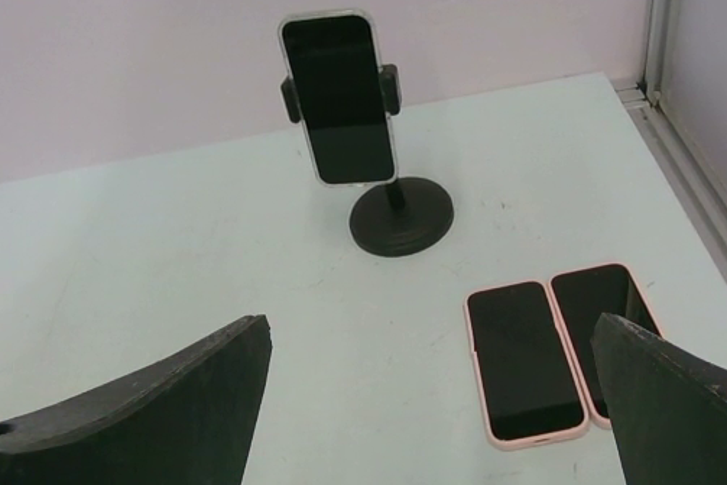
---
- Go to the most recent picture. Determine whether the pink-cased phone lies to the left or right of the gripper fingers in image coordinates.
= right
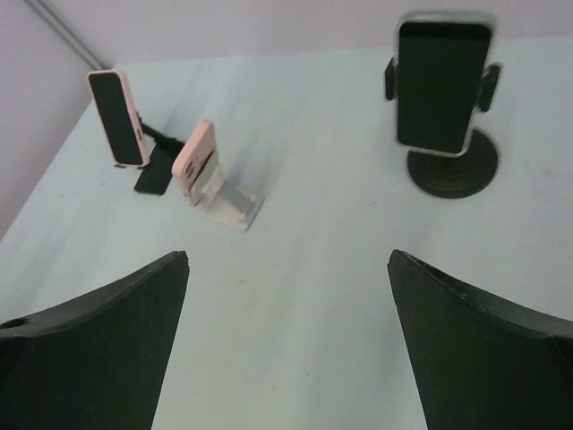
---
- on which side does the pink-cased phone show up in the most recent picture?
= left
